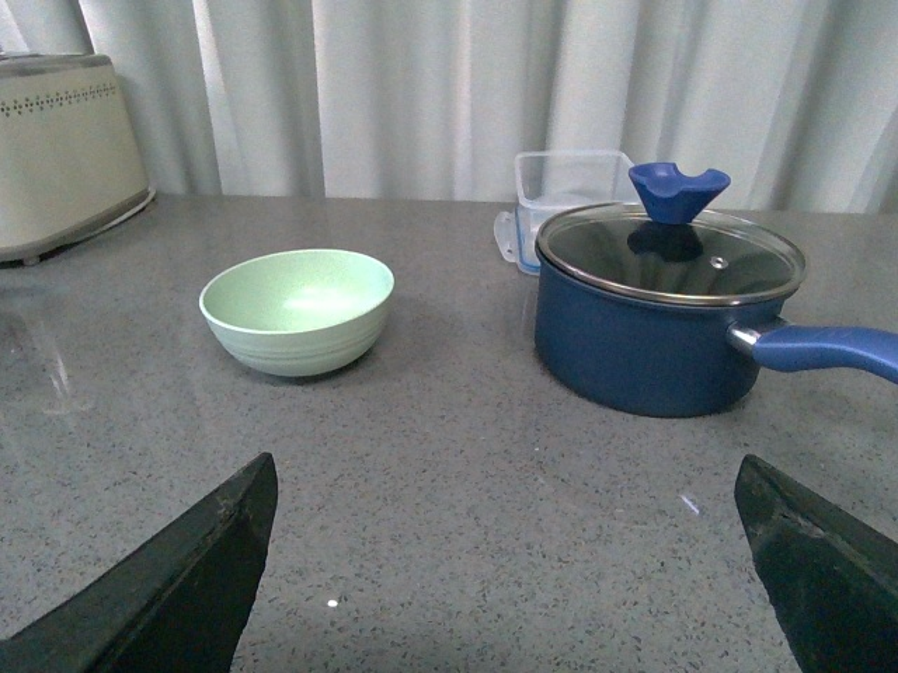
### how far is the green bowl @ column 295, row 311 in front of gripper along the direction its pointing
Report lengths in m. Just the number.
0.329

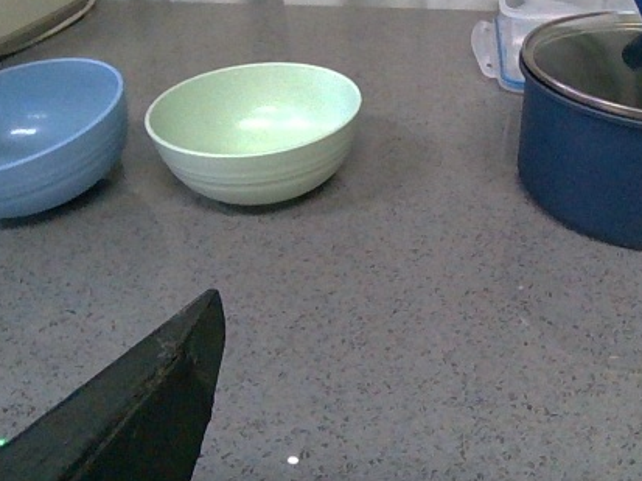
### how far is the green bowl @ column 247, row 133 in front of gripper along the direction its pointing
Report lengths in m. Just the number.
0.327

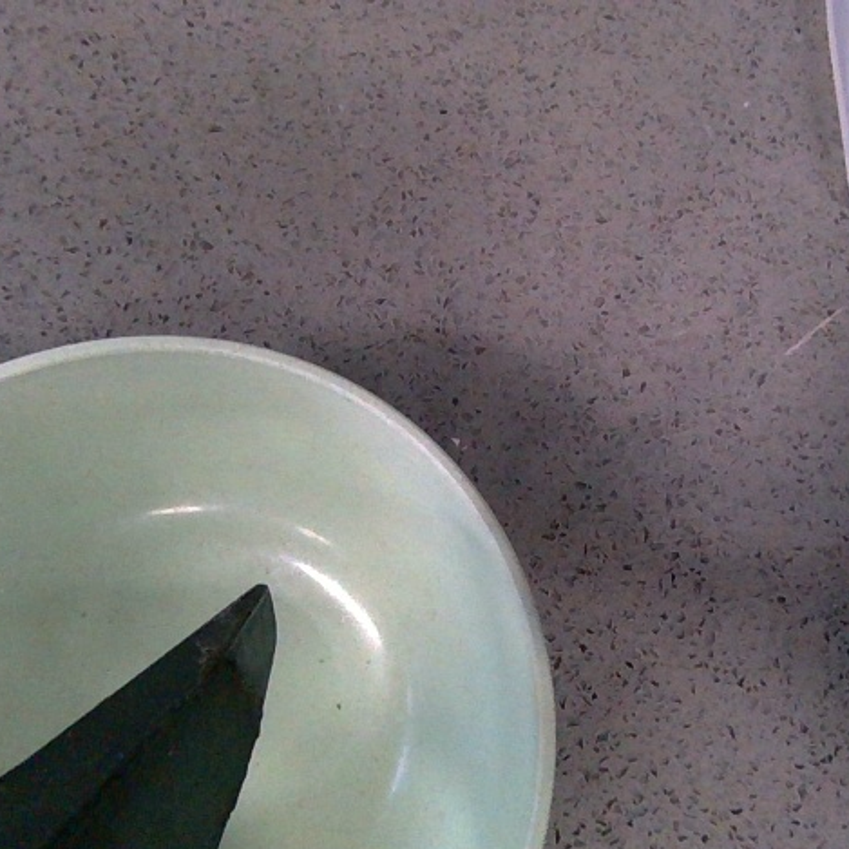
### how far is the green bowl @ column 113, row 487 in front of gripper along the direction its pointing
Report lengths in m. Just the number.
0.046

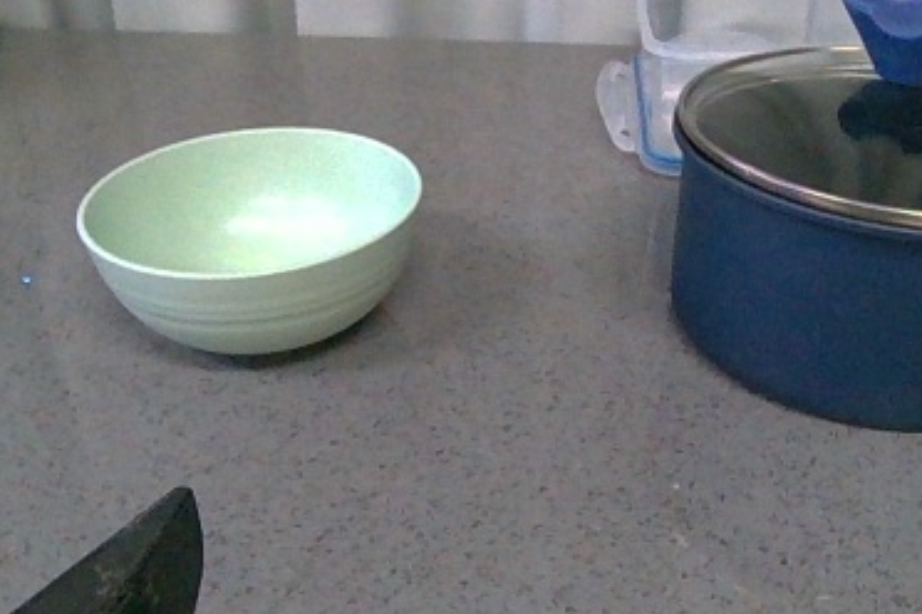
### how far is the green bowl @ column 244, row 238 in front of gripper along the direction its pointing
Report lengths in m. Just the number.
0.327

